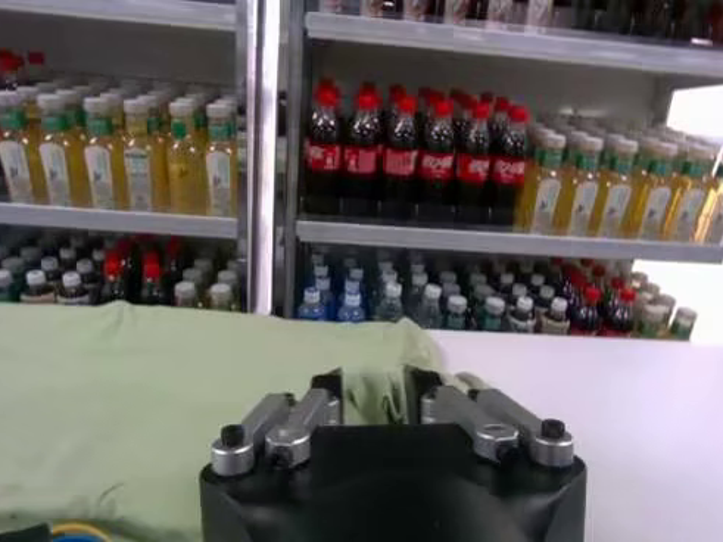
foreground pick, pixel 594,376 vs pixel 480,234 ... Pixel 594,376
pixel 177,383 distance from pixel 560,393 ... 0.27m
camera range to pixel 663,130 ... 1.13m
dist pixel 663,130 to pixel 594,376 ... 1.01m
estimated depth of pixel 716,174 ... 0.95m
